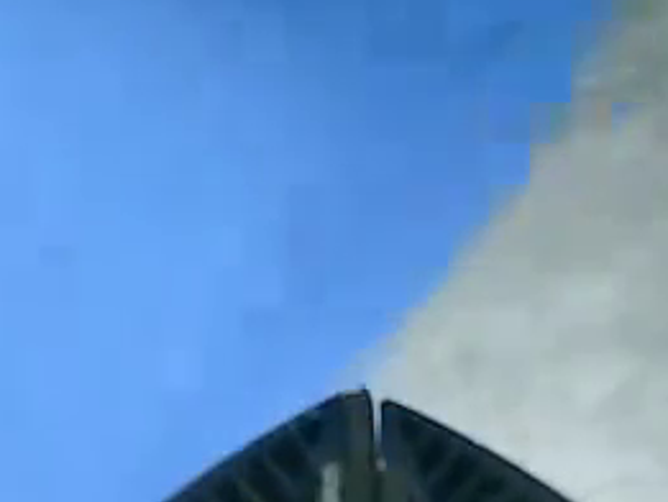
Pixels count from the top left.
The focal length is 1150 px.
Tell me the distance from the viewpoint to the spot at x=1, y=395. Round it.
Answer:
I'd estimate 21 cm.
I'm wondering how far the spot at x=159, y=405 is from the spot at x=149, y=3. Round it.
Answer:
Just about 7 cm.
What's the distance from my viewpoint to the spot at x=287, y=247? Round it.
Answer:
Maybe 20 cm.
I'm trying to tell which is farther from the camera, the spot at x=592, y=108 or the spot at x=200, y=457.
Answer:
The spot at x=200, y=457 lies farther out.
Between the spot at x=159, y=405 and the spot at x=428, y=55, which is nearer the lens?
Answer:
It looks like the spot at x=428, y=55 is nearer.
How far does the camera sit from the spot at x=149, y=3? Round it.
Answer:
Its depth is about 18 cm.
